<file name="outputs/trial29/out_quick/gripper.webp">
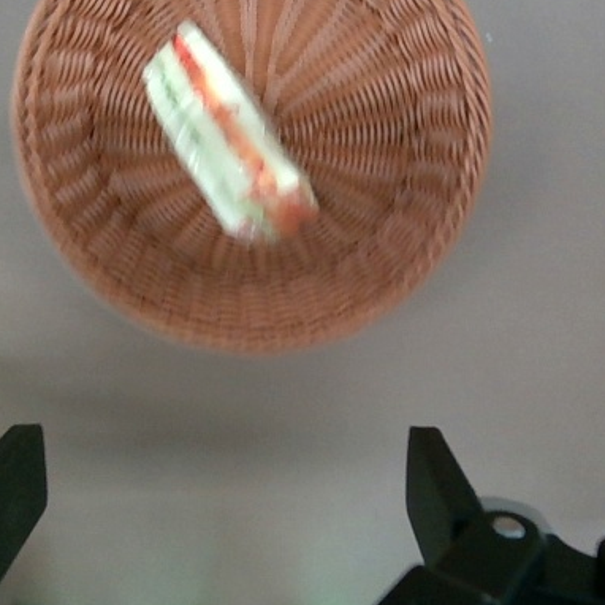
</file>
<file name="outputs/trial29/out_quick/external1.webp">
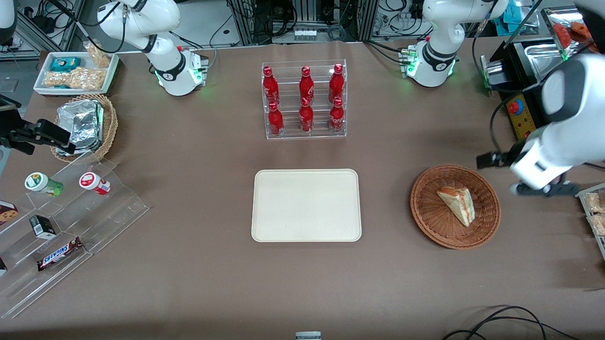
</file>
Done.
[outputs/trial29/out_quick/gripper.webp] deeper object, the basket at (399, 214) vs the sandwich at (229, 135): the basket
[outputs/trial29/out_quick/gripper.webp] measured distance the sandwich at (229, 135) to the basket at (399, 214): 6.0 inches
